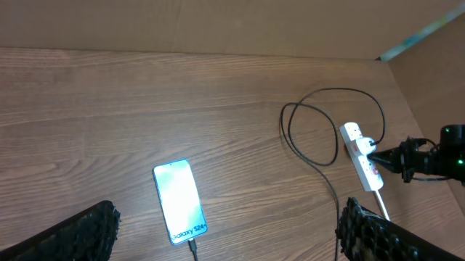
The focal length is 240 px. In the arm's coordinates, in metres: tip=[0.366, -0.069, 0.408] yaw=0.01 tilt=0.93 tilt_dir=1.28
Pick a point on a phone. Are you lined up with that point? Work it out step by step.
Phone: at (178, 194)
Where the gripper would land if lowered straight down: (150, 229)
Offset right in the picture ~ 0.044 m
Offset up in the picture ~ 0.067 m
Picture right, in the arm's axes = (cos(yaw), sin(yaw)) = (cos(0.01), sin(0.01)) = (1.000, 0.010)
Picture up, in the arm's axes = (-sin(yaw), cos(yaw)) = (-0.010, 1.000)
Move = offset right * picture right + offset up * picture up = 0.044 * (1.000, 0.010) + 0.067 * (-0.010, 1.000) = (0.043, 0.067) m
Goal = tip + move = (0.366, -0.069) + (0.043, 0.067) = (0.409, -0.002) m
Length of the move = sqrt(0.043**2 + 0.067**2) = 0.080 m
Lined up (within 0.02 m)? 0.080 >= 0.02, so no
